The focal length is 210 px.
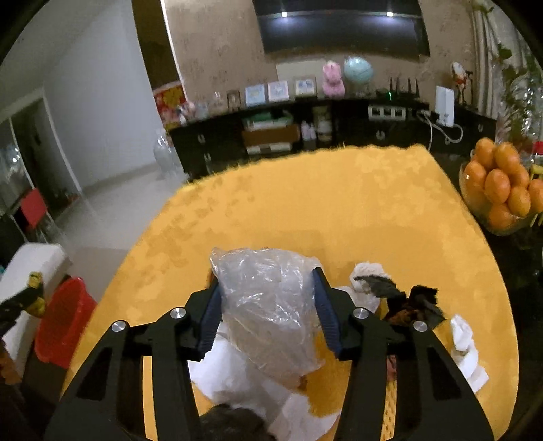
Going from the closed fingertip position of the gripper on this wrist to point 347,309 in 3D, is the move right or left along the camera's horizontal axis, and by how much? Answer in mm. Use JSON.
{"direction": "right", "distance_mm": 32}

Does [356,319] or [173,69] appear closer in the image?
[356,319]

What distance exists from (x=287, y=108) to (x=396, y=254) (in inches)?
46.11

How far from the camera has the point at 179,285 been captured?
249 mm

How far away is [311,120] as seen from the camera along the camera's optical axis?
1.264 m

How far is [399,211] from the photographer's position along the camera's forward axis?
0.905 ft

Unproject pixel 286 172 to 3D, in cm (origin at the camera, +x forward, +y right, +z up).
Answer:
(43.1, 3.5, 10.6)

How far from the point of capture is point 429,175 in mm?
331

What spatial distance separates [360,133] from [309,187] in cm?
89.2

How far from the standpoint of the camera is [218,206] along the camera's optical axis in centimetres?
37.9

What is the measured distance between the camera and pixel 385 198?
1.007ft

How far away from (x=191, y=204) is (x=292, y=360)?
367mm

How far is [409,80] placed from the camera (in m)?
0.930

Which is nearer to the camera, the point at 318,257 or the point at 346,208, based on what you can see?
the point at 318,257

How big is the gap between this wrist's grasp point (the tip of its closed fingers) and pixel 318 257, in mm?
131

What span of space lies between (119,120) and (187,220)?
229.1 cm

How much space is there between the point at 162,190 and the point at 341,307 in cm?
172.9

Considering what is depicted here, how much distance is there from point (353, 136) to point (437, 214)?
94.5 centimetres

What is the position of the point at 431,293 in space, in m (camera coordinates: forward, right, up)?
(0.109, 0.113, -0.049)

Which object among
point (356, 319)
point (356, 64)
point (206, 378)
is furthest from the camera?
point (356, 64)

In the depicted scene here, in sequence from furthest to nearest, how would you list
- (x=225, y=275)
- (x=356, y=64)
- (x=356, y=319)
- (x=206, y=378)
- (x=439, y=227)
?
(x=356, y=64) → (x=439, y=227) → (x=206, y=378) → (x=225, y=275) → (x=356, y=319)

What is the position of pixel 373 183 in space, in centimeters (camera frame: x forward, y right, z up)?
(34.8, 18.9, 7.3)

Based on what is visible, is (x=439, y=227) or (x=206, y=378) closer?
(x=206, y=378)

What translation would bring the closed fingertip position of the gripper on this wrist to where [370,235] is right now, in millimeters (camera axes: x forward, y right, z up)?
(126, 132, 19)

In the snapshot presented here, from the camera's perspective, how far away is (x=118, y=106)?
5.054 feet

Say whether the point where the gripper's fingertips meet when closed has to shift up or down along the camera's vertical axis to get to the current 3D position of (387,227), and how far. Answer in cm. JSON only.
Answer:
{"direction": "up", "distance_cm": 3.0}

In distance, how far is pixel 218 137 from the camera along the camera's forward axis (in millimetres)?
1257
